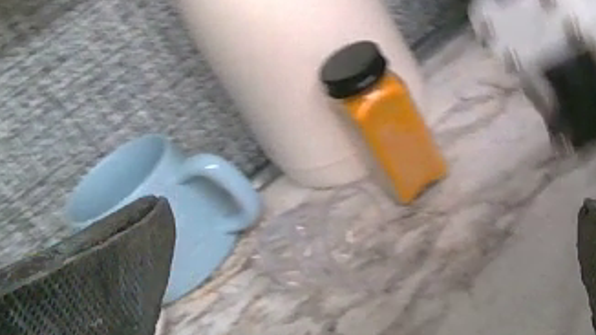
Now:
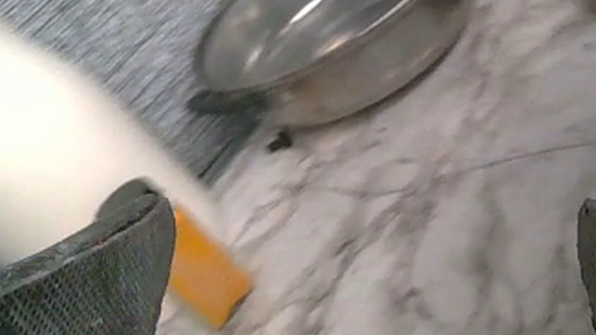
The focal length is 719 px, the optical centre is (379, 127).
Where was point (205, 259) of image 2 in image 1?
[411, 134]
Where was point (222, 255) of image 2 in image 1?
[424, 134]
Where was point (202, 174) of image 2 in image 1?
[413, 49]
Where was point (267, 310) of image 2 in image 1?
[457, 201]
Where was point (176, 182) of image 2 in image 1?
[396, 53]
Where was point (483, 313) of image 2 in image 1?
out of view
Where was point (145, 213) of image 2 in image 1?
on the gripper
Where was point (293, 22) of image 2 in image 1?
out of view
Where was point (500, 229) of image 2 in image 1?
out of view
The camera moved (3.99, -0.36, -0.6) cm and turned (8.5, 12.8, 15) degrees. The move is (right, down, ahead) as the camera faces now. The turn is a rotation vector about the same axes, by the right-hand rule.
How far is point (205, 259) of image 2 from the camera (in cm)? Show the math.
In image 1: (411, 134)
Lens distortion: small
With the camera's turn undone = (411, 134) rotated by (-8.5, -12.8, -15) degrees = (265, 254)
Parallax in x = 265 - 205 = 60 px
Pixels from centre = 265 - 379 = -114 px
Depth = (focal length · move right - pixels from centre · move ahead) / parallax = (719 · 3.99 - (-114) · (-0.6)) / 60 = (2868.81 - 68.4) / 60 = 2800.41 / 60 = 46.7 cm
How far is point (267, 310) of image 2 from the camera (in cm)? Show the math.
In image 1: (457, 201)
Lens distortion: small
With the camera's turn undone = (457, 201) rotated by (-8.5, -12.8, -15) degrees = (328, 308)
Parallax in x = 328 - 267 = 61 px
Pixels from centre = 328 - 379 = -51 px
Depth = (focal length · move right - pixels from centre · move ahead) / parallax = (719 · 3.99 - (-51) · (-0.6)) / 61 = (2868.81 - 30.6) / 61 = 2838.21 / 61 = 46.5 cm
